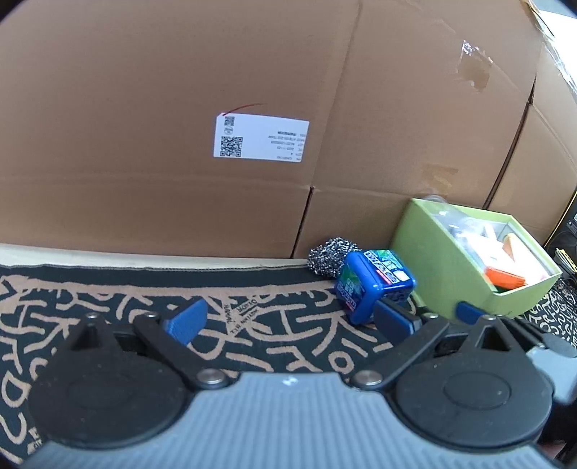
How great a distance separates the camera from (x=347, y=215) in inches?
11.72

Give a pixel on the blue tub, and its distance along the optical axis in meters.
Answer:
(373, 288), 0.217 meters

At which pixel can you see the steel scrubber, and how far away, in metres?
[330, 254], 0.284 metres

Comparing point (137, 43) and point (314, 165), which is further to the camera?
point (314, 165)

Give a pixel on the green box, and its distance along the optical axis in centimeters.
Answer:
(443, 267), 24.7 centimeters

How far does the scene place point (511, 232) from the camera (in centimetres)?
33.6

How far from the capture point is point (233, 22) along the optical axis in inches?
6.04

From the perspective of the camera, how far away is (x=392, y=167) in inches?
10.75

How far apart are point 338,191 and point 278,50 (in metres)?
0.153

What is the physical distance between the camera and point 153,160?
20.5 centimetres

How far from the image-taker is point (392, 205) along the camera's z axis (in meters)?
0.307

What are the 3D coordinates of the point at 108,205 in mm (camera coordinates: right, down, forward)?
(-175, -28, 215)

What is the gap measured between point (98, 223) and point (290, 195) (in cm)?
20.1

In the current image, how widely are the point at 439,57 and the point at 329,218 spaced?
0.221 m

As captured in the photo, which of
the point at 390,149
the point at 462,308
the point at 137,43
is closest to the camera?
the point at 137,43

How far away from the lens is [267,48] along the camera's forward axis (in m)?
0.173

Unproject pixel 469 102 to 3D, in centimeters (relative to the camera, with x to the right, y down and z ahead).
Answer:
(21.8, -15.9, 24.0)

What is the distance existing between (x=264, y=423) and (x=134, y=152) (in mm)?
226

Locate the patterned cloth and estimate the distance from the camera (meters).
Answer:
(108, 303), 0.192 meters

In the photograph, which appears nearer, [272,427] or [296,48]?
[272,427]

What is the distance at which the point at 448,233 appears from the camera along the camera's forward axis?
24.7 cm
